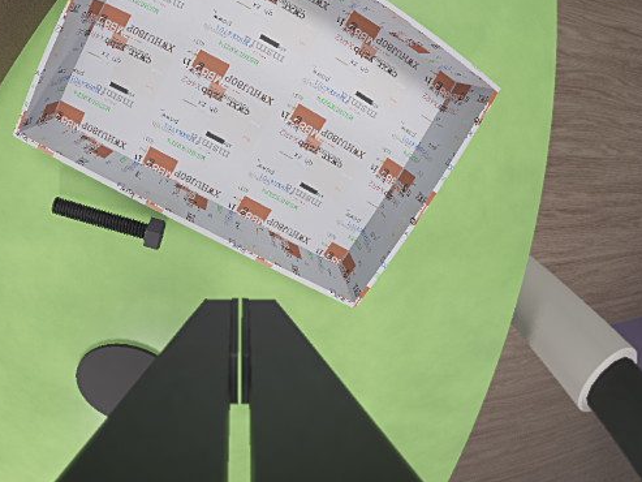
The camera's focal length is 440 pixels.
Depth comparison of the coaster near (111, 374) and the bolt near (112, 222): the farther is the coaster.
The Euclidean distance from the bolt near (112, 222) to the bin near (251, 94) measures 4.6 in.
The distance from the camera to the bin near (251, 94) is 9.5 in.
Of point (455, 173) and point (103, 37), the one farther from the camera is point (455, 173).
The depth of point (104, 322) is 11.5 in.
